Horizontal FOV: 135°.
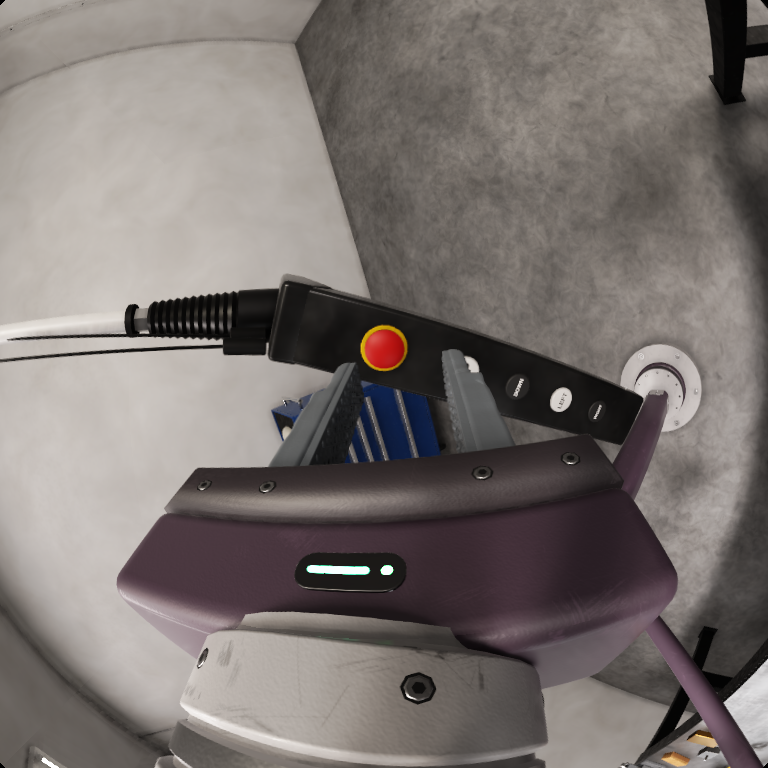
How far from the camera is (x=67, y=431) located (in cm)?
124.1

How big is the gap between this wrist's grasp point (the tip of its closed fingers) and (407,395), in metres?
1.778

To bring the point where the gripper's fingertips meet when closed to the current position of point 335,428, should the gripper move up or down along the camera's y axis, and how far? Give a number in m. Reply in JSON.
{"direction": "down", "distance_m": 0.023}

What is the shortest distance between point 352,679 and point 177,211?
7.620 feet

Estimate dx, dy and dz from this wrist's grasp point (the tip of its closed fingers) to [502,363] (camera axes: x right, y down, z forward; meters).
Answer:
(0.094, -0.013, 0.088)

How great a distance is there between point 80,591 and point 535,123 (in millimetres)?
3628

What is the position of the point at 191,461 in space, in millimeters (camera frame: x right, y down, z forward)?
(-1164, 469, 1691)

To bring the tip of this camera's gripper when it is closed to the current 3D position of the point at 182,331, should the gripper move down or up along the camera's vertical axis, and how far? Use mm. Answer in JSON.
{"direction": "up", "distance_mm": 42}

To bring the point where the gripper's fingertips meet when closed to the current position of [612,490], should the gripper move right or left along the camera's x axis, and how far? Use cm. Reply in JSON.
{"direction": "right", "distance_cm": 3.5}

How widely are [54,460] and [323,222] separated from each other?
242.6cm

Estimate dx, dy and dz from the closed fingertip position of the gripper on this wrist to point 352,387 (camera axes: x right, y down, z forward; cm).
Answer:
(-2.6, 0.7, -2.1)

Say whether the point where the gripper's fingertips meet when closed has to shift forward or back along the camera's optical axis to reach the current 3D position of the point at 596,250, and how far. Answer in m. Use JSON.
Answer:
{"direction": "forward", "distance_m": 0.831}

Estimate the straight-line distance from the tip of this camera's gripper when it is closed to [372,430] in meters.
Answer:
1.668

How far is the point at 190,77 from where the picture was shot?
1.412m

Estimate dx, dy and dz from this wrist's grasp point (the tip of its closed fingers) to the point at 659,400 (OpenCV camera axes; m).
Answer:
(0.925, 0.061, 0.640)

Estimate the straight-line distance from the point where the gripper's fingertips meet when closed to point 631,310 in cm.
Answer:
127.2

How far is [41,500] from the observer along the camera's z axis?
1.087 m

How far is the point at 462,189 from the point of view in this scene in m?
1.403

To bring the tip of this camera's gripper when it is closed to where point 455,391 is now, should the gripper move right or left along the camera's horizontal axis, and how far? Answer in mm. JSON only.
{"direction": "right", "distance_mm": 19}

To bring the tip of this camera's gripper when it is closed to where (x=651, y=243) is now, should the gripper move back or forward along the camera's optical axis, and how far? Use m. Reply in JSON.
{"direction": "forward", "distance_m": 0.635}
